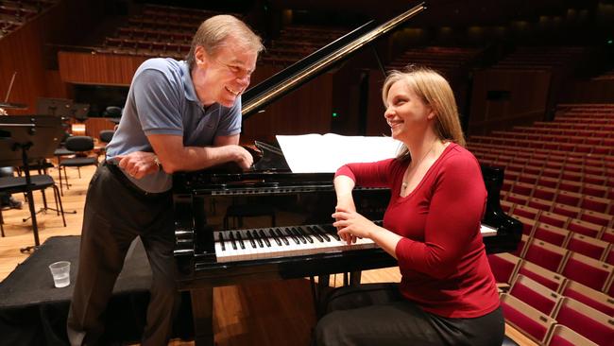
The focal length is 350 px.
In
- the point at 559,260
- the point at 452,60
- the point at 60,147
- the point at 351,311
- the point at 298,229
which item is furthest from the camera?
the point at 452,60

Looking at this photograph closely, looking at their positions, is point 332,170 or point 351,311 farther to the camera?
point 332,170

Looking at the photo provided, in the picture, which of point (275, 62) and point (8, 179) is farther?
point (275, 62)

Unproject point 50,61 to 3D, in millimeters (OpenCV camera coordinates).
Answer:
(-6592, -2853, 8992)

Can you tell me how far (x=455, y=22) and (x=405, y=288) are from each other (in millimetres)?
17474

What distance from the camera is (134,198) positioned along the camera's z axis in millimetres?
1549

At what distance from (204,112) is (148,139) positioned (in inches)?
10.5

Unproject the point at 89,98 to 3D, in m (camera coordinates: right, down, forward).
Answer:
(-5.87, -2.00, 9.44)

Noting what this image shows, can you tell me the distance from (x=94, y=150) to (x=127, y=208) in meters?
6.25

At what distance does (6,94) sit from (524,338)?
10.5 meters

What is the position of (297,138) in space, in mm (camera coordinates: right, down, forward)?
(-60, -208, 2111)

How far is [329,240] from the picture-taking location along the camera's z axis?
156 cm

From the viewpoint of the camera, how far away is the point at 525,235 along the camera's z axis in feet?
12.0

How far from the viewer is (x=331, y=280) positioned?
119 inches

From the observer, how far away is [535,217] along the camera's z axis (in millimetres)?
4004

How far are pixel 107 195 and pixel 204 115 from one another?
56 cm

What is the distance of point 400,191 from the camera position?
1397mm

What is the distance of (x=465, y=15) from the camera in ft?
50.2

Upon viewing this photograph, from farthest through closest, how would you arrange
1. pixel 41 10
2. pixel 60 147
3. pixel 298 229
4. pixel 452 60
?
pixel 452 60 → pixel 41 10 → pixel 60 147 → pixel 298 229

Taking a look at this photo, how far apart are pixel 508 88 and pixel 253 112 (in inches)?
485

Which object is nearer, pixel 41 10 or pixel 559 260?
pixel 559 260

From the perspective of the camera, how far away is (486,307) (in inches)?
46.9

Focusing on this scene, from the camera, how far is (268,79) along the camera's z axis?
2.31 m
